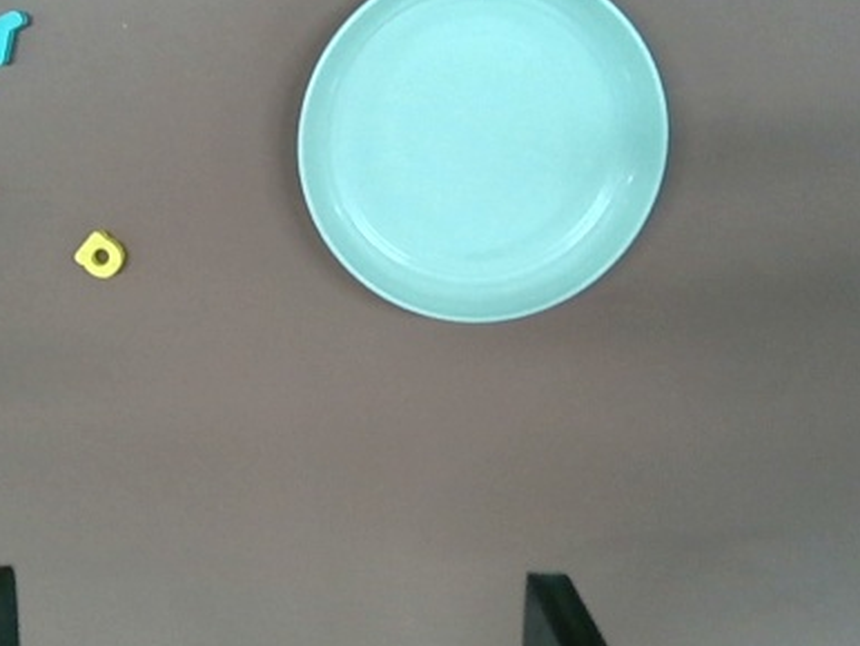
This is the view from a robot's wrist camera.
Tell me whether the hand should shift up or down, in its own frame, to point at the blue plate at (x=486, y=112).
It's up in the gripper's frame.
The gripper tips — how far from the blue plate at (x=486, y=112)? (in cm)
Around 36.2 cm to the blue plate at (x=486, y=112).
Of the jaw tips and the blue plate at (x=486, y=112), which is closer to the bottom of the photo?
The jaw tips are nearer the bottom of the photo than the blue plate at (x=486, y=112).
